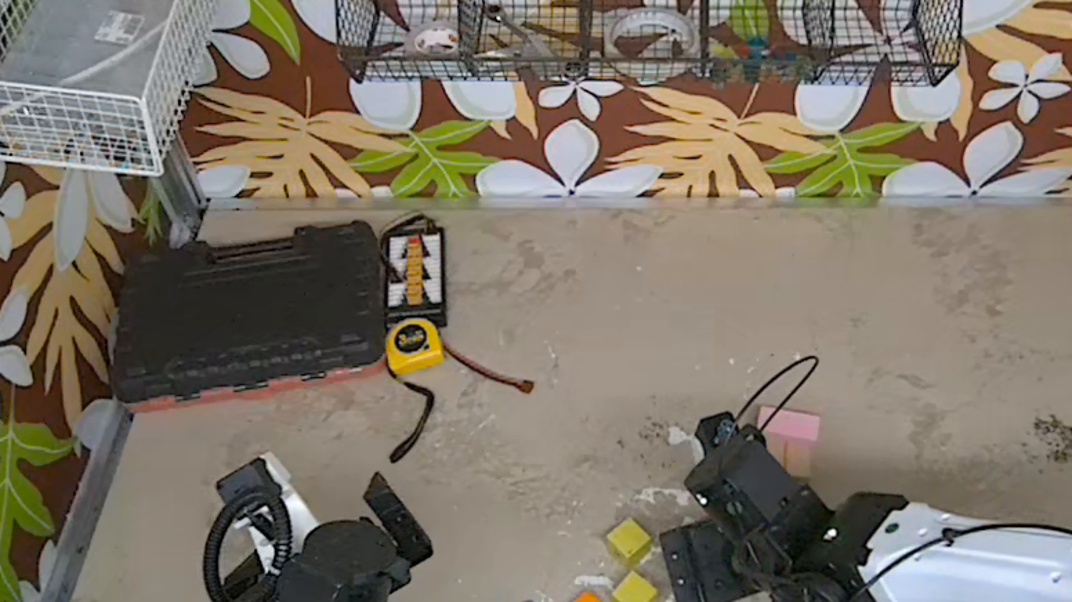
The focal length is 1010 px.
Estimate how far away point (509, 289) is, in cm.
115.0
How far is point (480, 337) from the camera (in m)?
1.10
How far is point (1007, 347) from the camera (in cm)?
110.3
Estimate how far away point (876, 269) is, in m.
1.16
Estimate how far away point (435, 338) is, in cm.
107.1
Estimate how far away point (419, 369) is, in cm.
107.0
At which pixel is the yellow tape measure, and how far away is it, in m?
(413, 345), 1.066 m
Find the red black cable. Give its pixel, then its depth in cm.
(525, 384), 106.6 cm
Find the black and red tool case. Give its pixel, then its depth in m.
(192, 318), 1.065 m
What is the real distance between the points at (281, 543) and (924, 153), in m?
0.89
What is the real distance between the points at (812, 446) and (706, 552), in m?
0.22
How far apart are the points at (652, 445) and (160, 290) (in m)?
0.55
